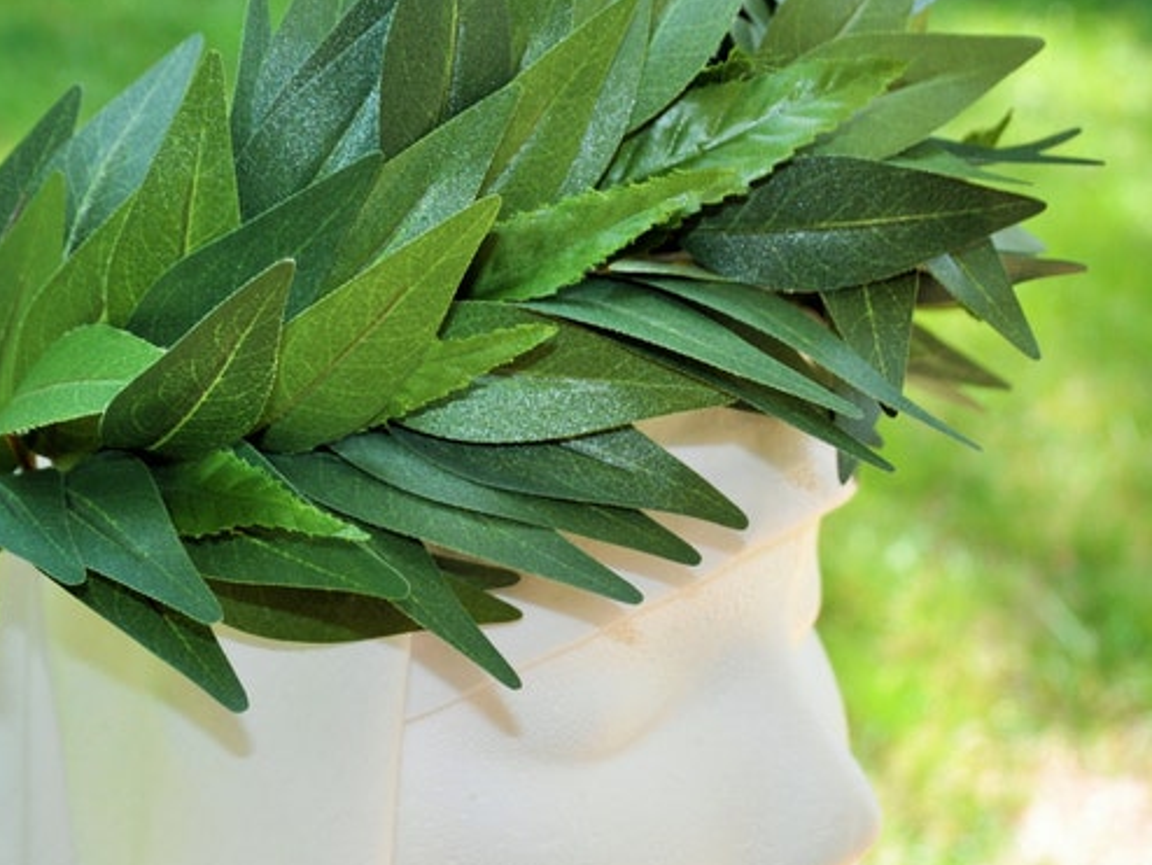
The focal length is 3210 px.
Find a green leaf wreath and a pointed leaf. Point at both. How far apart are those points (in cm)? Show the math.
Green leaf wreath: at (467, 264), depth ≈ 59.6 cm
Pointed leaf: at (206, 376), depth ≈ 59.8 cm
Difference in the image plane ≈ 5.3 cm
Depth difference = 59.8 - 59.6 = 0.2 cm
Distance = √(difference in the image plane² + depth difference²) = √(5.3² + 0.2²) = 5.3 cm
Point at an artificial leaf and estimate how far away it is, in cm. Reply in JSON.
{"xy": [847, 222], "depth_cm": 64.9}
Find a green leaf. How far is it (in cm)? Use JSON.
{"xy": [446, 523], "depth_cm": 62.1}
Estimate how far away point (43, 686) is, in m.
0.69
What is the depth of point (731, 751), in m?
0.69
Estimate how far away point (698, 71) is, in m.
0.65
